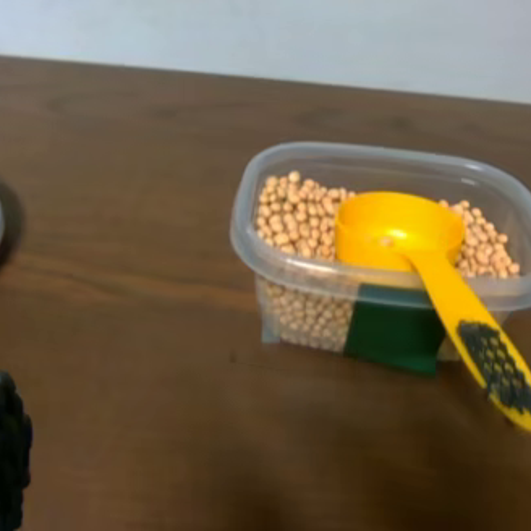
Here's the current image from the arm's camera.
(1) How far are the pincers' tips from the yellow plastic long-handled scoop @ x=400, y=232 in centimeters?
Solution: 21.4
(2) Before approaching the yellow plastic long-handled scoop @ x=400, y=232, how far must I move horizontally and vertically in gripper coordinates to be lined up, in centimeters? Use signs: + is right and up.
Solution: [6.9, -4.9]
